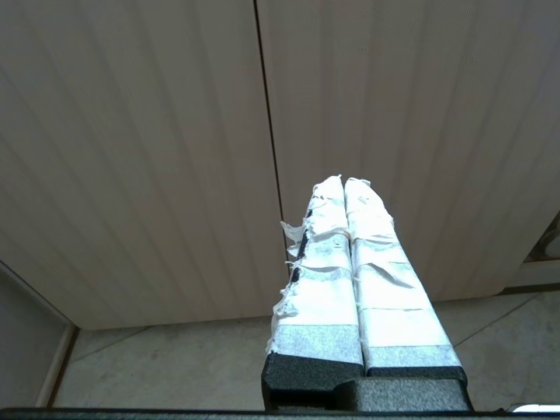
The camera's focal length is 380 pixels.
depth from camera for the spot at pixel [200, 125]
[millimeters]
around 418 mm
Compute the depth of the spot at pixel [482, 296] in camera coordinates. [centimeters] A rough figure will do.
around 75 cm
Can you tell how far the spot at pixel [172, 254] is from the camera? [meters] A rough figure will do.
around 0.60 m
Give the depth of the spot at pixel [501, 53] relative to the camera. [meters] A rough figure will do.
around 0.36 m
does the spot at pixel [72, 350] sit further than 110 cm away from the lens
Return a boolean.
false
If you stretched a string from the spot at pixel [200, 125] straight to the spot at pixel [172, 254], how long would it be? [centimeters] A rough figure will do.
around 25 cm
